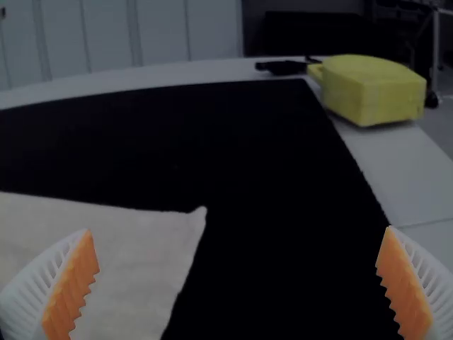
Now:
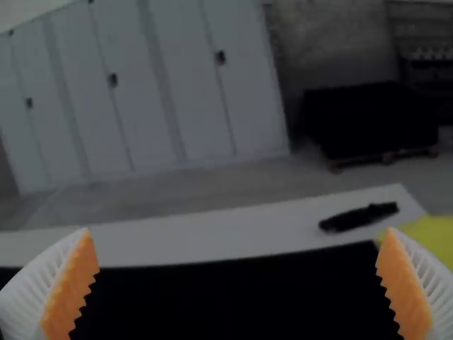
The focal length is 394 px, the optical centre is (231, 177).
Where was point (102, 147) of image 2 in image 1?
[65, 52]
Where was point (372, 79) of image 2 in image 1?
[334, 10]
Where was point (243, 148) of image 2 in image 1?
[199, 58]
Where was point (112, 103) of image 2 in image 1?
[80, 10]
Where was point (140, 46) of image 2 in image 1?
out of view
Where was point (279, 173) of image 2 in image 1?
hidden
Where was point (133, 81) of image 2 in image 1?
out of view
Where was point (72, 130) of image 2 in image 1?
[39, 36]
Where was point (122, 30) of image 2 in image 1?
out of view
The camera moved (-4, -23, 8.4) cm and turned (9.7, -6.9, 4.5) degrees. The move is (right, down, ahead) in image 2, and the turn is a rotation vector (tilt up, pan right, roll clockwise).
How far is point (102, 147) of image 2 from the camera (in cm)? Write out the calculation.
Same point in image 1: (65, 52)
Lens distortion: too large to triangulate
Depth ≈ 356.8 cm
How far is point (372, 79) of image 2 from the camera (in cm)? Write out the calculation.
Same point in image 1: (334, 10)
Lens distortion: too large to triangulate
Depth ≈ 370.8 cm
